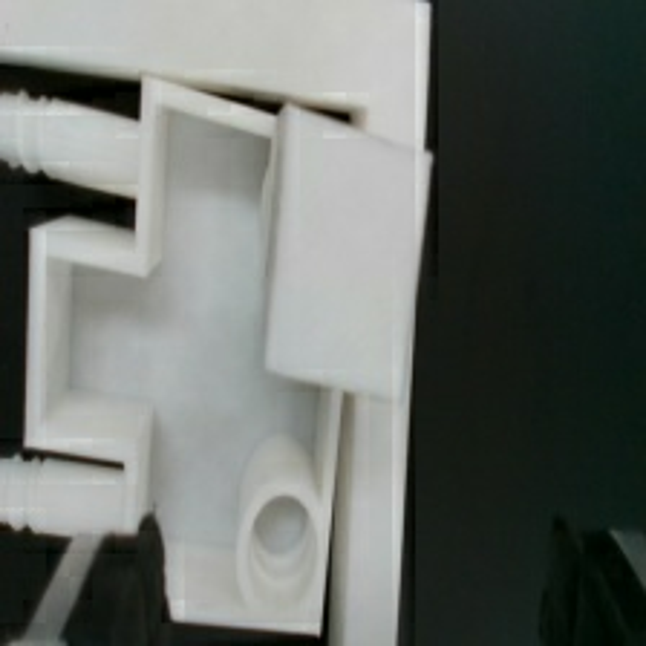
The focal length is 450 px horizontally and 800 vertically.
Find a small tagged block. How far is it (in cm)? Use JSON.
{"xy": [347, 206], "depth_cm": 9.4}
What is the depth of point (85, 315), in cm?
17.2
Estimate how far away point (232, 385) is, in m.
0.18
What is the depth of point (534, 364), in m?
0.21
